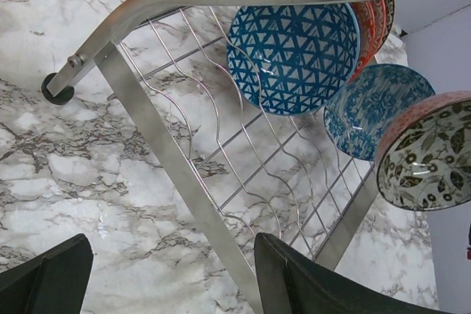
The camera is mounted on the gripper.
How far do I shift left or right to line up with the leaf-patterned bowl at 424,148? In millimetres, please. Format: JSON Use signs: + is right. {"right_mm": 214}
The blue patterned bowl at 302,48 is on the left or the right of the end effector? Format: JSON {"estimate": "right"}
how much further forward from the jaw tips to the blue patterned bowl at 302,48
In millimetres, please. Format: JSON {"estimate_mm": 214}
Forward distance along the gripper's axis, fingertips to the leaf-patterned bowl at 424,148? In millimetres, please. Format: JSON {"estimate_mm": 144}
